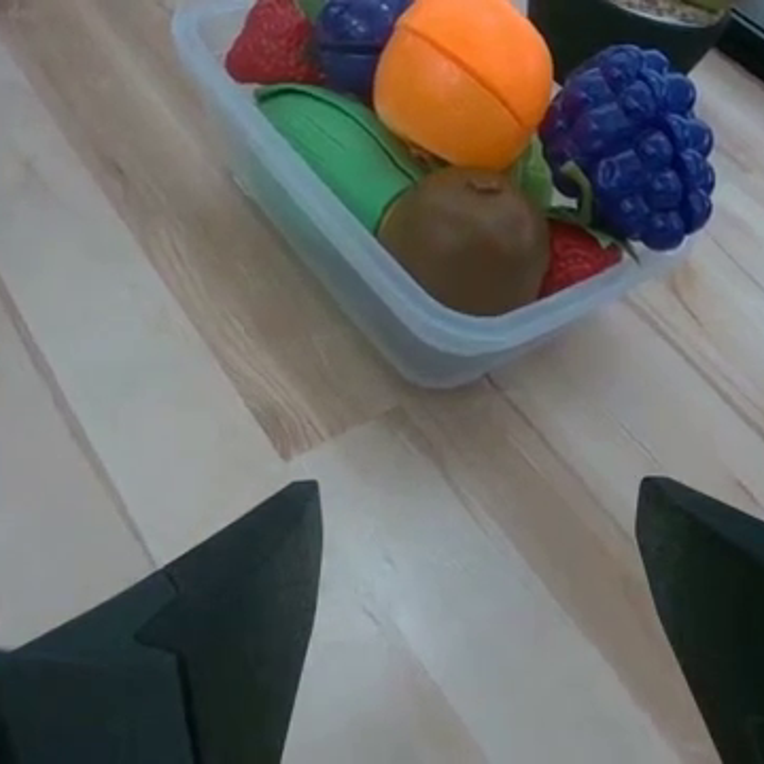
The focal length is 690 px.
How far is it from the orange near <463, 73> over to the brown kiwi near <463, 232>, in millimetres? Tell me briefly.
Going straight from the orange near <463, 73> to the brown kiwi near <463, 232> covers 45 mm.
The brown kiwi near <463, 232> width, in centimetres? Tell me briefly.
In reality, the brown kiwi near <463, 232> is 4.6 cm wide.
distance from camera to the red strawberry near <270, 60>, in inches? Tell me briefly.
The estimated depth of the red strawberry near <270, 60> from the camera is 9.5 in.
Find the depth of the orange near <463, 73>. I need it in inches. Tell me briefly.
The distance from the camera to the orange near <463, 73> is 7.5 in.
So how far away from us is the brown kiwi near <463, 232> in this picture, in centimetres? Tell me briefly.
The z-distance from the camera to the brown kiwi near <463, 232> is 18.7 cm.
